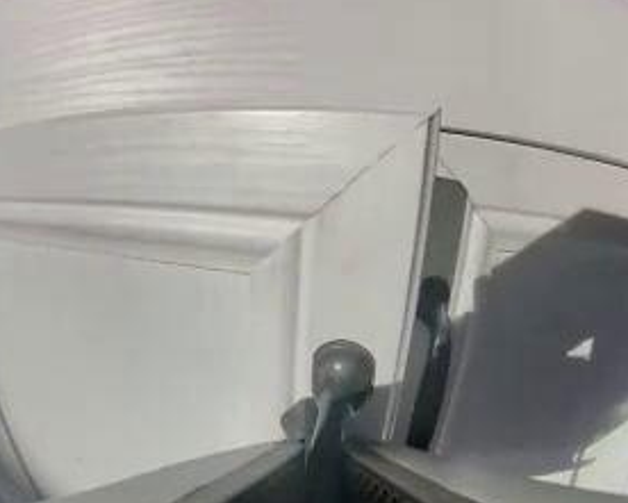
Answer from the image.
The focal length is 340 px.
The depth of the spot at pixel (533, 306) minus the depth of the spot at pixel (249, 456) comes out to three inches.
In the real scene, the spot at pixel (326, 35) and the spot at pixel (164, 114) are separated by three inches, point to point.
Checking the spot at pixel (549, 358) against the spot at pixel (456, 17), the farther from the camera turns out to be the spot at pixel (549, 358).
